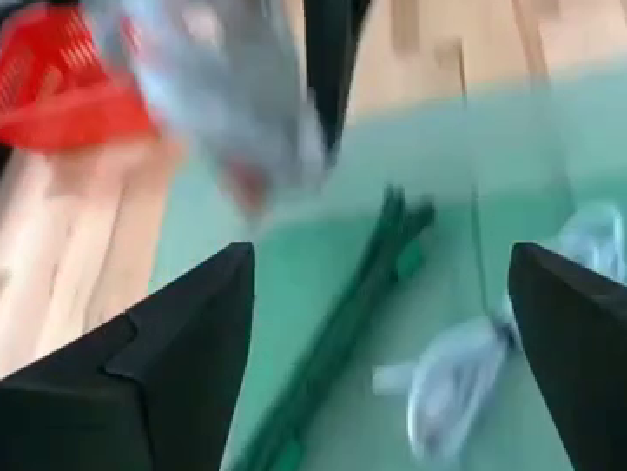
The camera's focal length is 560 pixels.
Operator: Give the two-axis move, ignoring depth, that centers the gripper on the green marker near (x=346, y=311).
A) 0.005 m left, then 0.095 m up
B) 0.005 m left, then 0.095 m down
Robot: B) 0.005 m left, then 0.095 m down
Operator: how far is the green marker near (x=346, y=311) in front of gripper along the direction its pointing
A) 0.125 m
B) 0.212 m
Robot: A) 0.125 m
